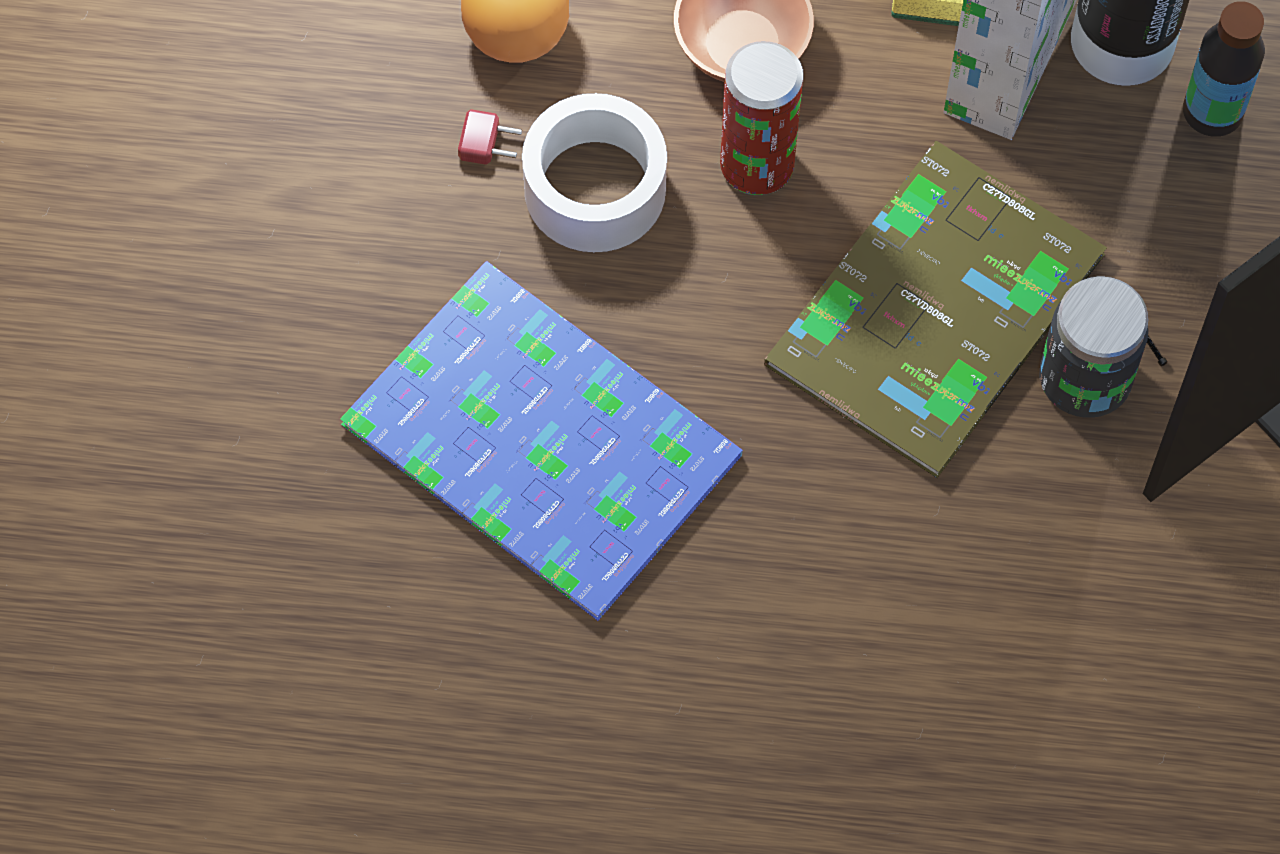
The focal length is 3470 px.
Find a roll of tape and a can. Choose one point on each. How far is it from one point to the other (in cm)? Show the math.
Roll of tape: pixel (594, 127), depth ≈ 246.9 cm
Can: pixel (760, 117), depth ≈ 236.3 cm
Gap in the image plane ≈ 11.4 cm
Depth gap = 246.9 - 236.3 = 10.6 cm
Distance = sqrt(gap in the image plane^2 + depth gap^2) = sqrt(11.4^2 + 10.6^2) = 15.6 cm
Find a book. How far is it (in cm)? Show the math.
Location: (934, 308)
Edge pixels: (854, 245), (1018, 368)
Apparent span = sqrt((1018 - 854)^2 + (368 - 245)^2) = 205 px
Real span ≈ 14.6 cm
Distance = focal length * real span / apparent span = 3470 * 14.6 / 205 = 247.1 cm
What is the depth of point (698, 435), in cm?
238.6
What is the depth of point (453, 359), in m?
2.408
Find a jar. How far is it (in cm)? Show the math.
Location: (1094, 347)
Edge pixels: (1049, 332), (1139, 361)
Apparent span = sqrt((1139 - 1049)^2 + (361 - 332)^2) = 95 px
Real span ≈ 6.3 cm
Distance = focal length * real span / apparent span = 3470 * 6.3 / 95 = 230.1 cm
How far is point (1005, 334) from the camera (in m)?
2.417
